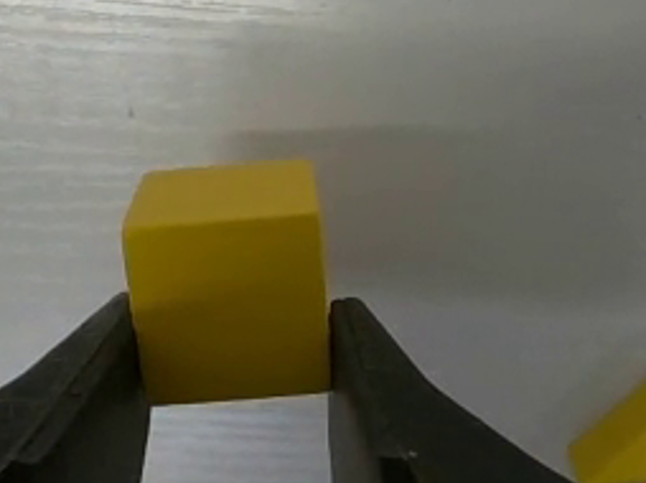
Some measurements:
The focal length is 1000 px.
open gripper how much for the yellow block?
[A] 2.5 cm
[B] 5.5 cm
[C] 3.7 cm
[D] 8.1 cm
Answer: [A] 2.5 cm
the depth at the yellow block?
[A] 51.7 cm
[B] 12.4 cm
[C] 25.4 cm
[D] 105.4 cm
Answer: [B] 12.4 cm
